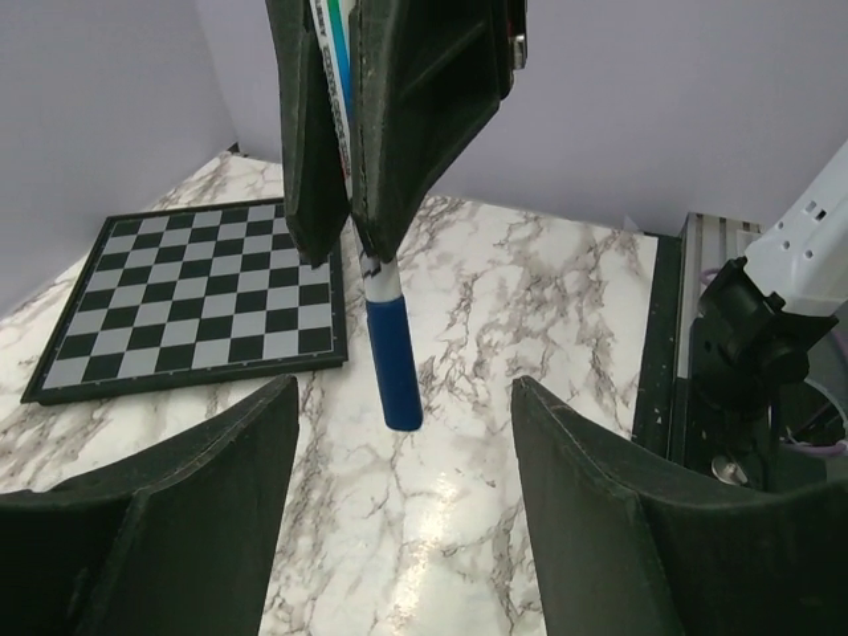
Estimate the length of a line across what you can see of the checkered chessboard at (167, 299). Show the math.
True span ≈ 31.1 cm
Edge pixels: (65, 313), (341, 277)
Span in the image = √((341 - 65)² + (313 - 277)²) = 278 px
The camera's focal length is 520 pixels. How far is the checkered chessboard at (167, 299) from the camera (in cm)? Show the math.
Depth = focal length × true span / span in the image = 520 × 31.1 / 278 = 58.2 cm
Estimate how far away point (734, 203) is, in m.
0.67
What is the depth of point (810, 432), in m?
0.47
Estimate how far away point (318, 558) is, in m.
0.41
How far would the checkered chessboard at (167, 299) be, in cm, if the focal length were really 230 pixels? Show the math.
Depth = focal length × true span / span in the image = 230 × 31.1 / 278 = 25.7 cm
